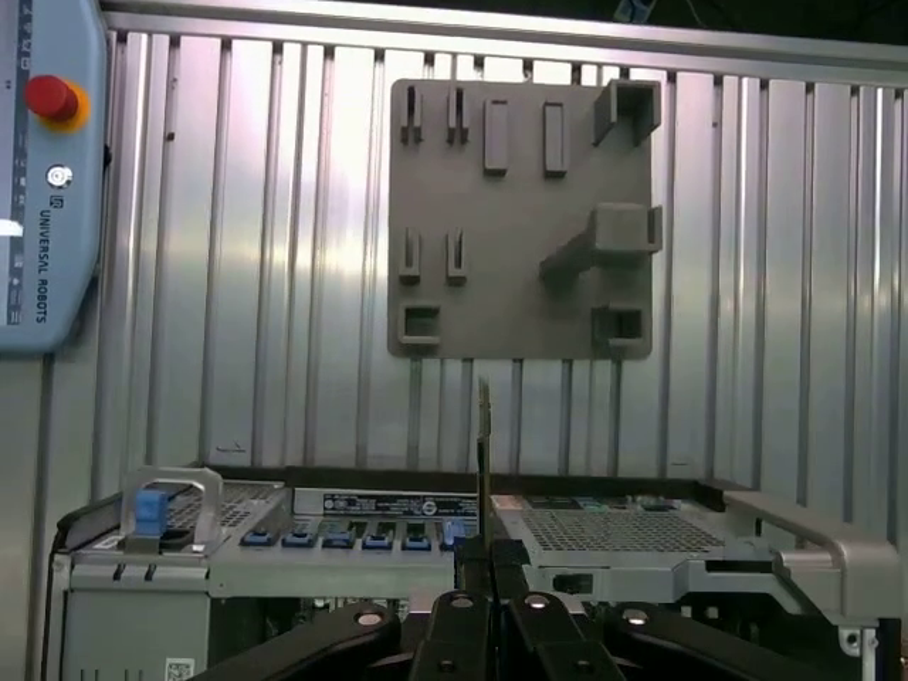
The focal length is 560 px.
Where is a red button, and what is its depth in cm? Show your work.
Location: (51, 100)
Opposite edges: (45, 116), (58, 79)
Size in the image = sqrt((58 - 45)^2 + (116 - 79)^2) = 39 px
True size ≈ 2.8 cm
Depth = focal length * true size / size in the image = 560 * 2.8 / 39 = 40.2 cm
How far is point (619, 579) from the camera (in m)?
0.271
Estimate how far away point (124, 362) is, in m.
0.425
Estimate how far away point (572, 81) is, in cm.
45.9
